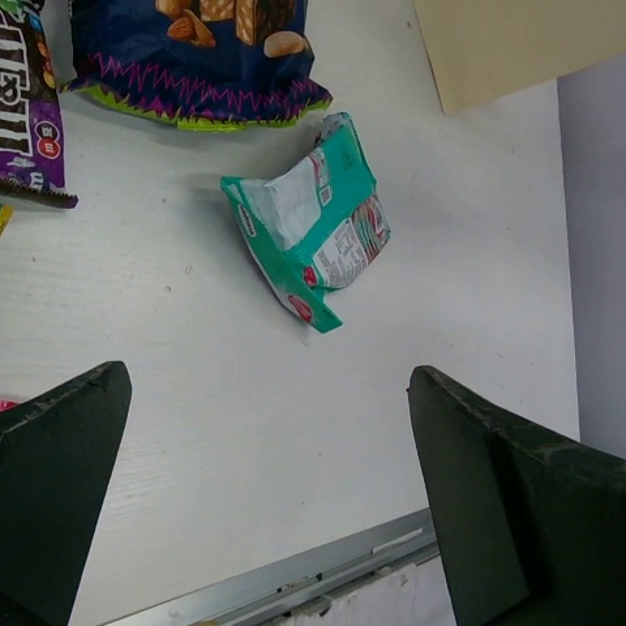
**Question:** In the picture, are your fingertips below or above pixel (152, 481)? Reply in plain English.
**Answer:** The fingertips appear above pixel (152, 481) in the picture.

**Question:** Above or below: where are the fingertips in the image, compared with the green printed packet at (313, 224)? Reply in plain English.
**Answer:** The fingertips appear below the green printed packet at (313, 224) in the image.

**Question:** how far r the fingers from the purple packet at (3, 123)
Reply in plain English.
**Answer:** 7.7 inches away.

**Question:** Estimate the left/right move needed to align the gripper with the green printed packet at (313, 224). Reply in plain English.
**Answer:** Approximately 1.0 inches to the right.

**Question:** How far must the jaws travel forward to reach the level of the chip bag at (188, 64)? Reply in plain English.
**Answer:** Still 8.3 inches.

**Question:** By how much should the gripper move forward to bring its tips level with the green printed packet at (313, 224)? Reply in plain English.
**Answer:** 8.0 inches along the approach axis.

